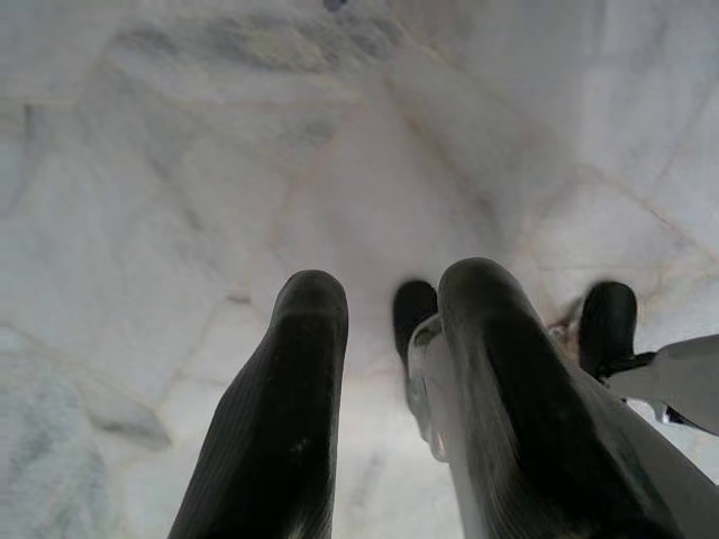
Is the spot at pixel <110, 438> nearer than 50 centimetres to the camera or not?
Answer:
No
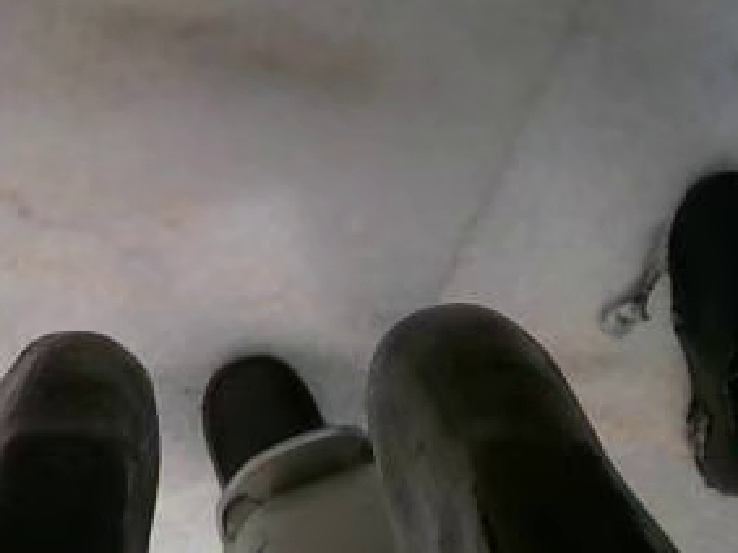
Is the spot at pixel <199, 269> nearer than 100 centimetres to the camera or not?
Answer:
Yes
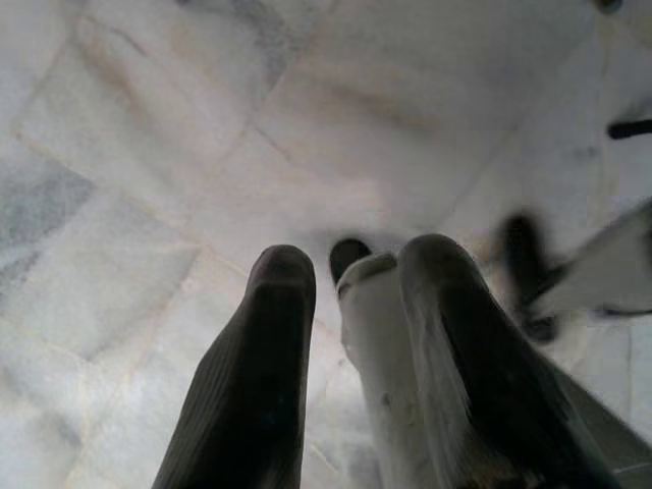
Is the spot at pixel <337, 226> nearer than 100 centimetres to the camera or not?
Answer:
Yes
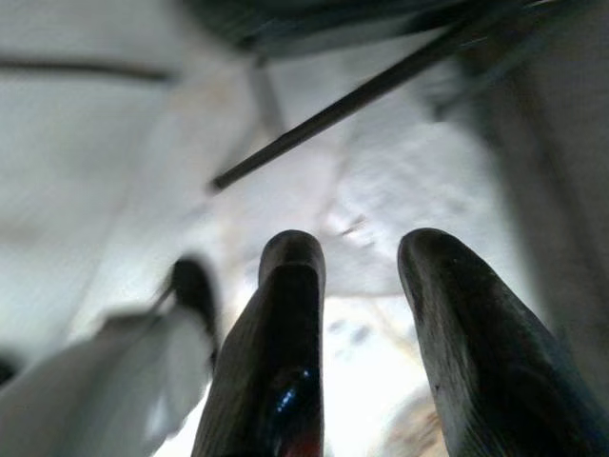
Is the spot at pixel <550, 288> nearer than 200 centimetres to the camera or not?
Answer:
Yes
